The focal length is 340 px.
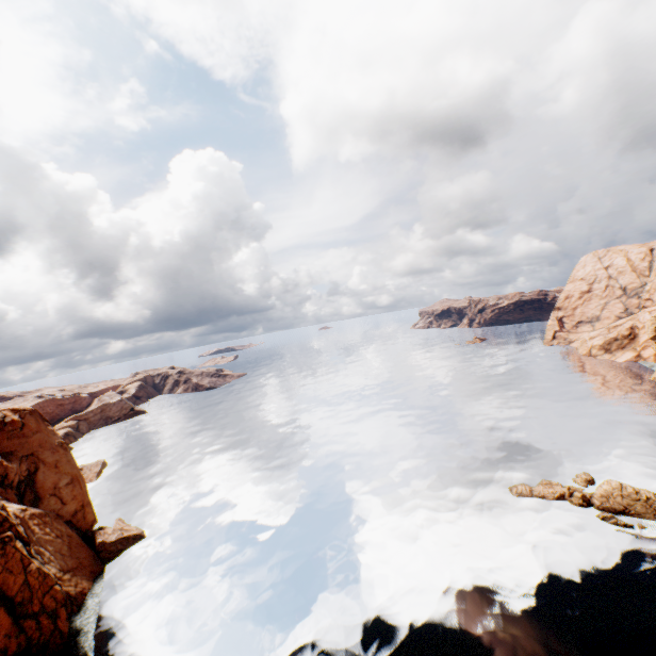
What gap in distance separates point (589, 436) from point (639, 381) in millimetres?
28943

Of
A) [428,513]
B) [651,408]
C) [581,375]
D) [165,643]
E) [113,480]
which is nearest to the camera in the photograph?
[165,643]

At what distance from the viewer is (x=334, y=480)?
50154mm

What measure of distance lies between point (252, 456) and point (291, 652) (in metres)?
40.0

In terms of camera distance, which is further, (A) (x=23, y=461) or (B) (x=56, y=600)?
(A) (x=23, y=461)

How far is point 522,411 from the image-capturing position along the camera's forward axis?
63.0 metres

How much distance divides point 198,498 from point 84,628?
68.3ft

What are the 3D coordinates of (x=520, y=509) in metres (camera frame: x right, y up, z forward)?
(20.78, -19.75, 37.39)

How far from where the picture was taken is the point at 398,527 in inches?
1490

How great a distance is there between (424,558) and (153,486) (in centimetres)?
4768

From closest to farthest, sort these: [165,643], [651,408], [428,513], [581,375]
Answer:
[165,643], [428,513], [651,408], [581,375]

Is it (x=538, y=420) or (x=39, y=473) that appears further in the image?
(x=538, y=420)

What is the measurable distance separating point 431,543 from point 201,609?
2264cm

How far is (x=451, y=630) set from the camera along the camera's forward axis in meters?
25.7

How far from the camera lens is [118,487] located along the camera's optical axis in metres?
61.1

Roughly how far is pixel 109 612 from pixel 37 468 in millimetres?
22141

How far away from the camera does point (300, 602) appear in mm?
30406

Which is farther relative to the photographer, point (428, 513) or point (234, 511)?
point (234, 511)

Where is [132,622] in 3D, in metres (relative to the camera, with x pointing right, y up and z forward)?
(-17.95, -27.08, 31.29)

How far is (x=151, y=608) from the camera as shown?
32.5 m

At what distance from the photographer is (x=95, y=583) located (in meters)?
37.1

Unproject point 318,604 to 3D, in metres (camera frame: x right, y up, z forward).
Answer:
(-0.82, -24.09, 29.86)

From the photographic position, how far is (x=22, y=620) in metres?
26.9
